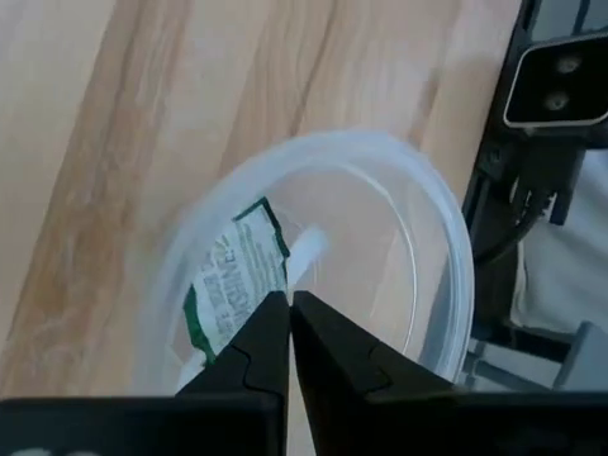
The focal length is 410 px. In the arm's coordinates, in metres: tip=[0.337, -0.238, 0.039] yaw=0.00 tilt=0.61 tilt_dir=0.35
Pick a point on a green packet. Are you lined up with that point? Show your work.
Green packet: at (234, 279)
Spot straight below the gripper: (233, 281)
Gap right in the image ≈ 0.001 m
Gap up in the image ≈ 0.001 m
Image right, in the arm's axes = (cos(yaw), sin(yaw)) = (cos(0.00), sin(0.00)) = (1.000, 0.000)
Image up, in the arm's axes = (-sin(yaw), cos(yaw)) = (0.000, 1.000)
Move = gap right × image right + gap up × image up = 0.001 × (1.000, 0.000) + 0.001 × (0.000, 1.000) = (0.001, 0.001) m
Target = tip + move = (0.337, -0.238) + (0.001, 0.001) = (0.338, -0.237) m
Distance to move = √(0.001² + 0.001²) = 0.001 m
Lined up (within 0.02 m)? 0.001 < 0.02, so yes
